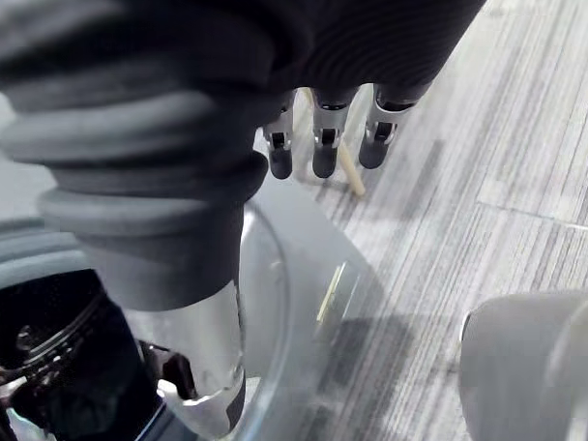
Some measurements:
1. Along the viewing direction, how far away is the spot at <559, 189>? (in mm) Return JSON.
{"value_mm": 510}
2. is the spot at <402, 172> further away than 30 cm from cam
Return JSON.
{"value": true}
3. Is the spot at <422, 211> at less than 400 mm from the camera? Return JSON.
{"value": false}
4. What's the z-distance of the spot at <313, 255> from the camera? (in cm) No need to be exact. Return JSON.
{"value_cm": 38}
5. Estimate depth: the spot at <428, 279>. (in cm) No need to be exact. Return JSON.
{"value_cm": 54}
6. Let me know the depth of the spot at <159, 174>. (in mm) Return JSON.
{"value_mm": 48}
